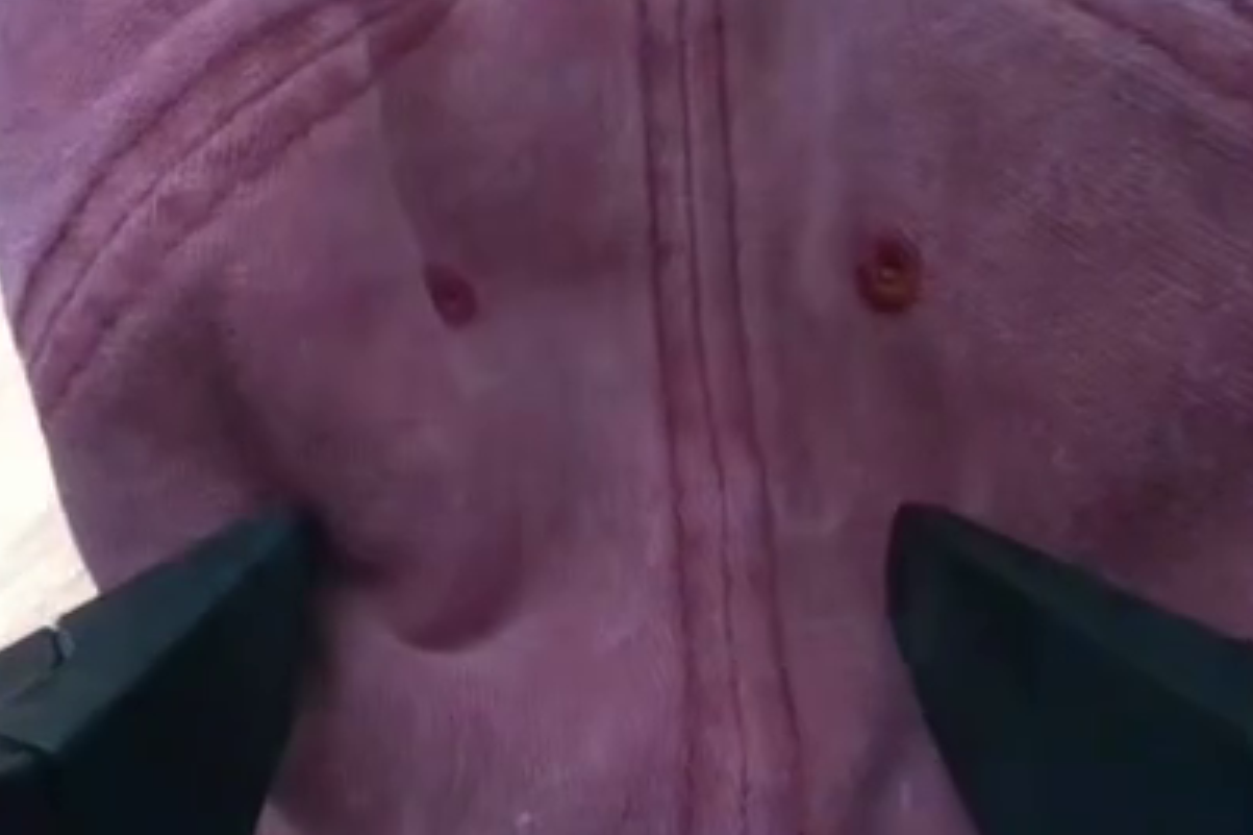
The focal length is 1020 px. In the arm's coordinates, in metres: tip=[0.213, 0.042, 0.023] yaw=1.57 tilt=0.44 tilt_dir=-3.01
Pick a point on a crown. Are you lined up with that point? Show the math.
Crown: pixel (751, 186)
Spot straight below the gripper: (596, 555)
Error right in the picture ≈ 0.018 m
Error up in the picture ≈ 0.041 m
Picture right, in the arm's axes = (cos(yaw), sin(yaw)) = (cos(1.57), sin(1.57)) = (0.001, 1.000)
Picture up, in the arm's axes = (-sin(yaw), cos(yaw)) = (-1.000, 0.001)
Move = error right · picture right + error up · picture up = 0.018 · (0.001, 1.000) + 0.041 · (-1.000, 0.001) = (-0.041, 0.018) m
New position = tip + move = (0.213, 0.042) + (-0.041, 0.018) = (0.172, 0.060) m
Length of the move = √((-0.041)² + 0.018²) = 0.045 m
Lined up (within 0.02 m)? 0.045 ≥ 0.02, so no
